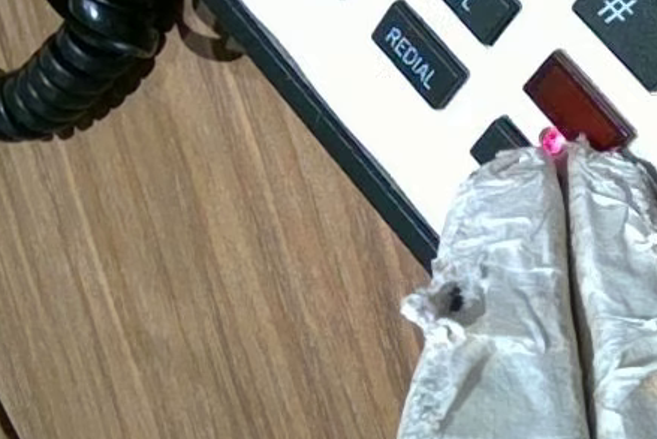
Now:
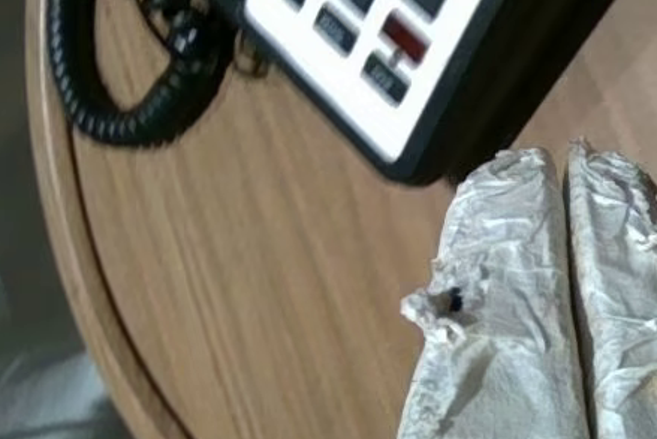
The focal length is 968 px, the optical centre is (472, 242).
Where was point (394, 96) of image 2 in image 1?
hidden
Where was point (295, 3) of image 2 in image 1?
out of view
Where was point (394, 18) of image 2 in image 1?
[557, 70]
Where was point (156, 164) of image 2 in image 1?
[42, 159]
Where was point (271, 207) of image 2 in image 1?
[238, 273]
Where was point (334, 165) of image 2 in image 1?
[355, 233]
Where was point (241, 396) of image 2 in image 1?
out of view
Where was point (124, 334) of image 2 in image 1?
out of view
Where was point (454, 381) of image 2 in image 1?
on the gripper
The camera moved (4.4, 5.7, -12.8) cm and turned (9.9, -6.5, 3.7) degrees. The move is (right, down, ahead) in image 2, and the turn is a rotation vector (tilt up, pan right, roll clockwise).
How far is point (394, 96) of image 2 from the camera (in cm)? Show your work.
Match in image 1: hidden, so can't triangulate
Estimated depth ≈ 25.7 cm
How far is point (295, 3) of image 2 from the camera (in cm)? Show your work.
Match in image 1: out of view, so can't triangulate
Estimated depth ≈ 27.4 cm
